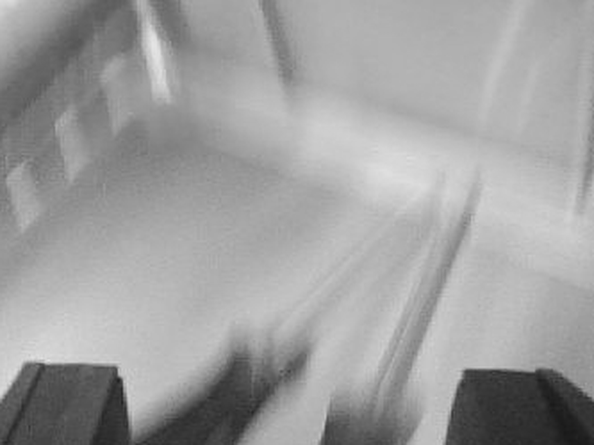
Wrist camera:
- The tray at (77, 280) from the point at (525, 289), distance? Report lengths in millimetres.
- 199 mm
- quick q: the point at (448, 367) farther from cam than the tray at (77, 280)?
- No
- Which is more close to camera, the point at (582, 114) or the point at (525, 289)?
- The point at (582, 114)
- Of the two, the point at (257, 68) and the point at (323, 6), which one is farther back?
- The point at (257, 68)
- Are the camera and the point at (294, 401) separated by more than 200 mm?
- Yes
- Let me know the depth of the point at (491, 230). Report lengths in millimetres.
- 371 mm
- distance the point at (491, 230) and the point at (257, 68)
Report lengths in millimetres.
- 126 mm
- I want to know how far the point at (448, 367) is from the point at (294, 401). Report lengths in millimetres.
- 61 mm
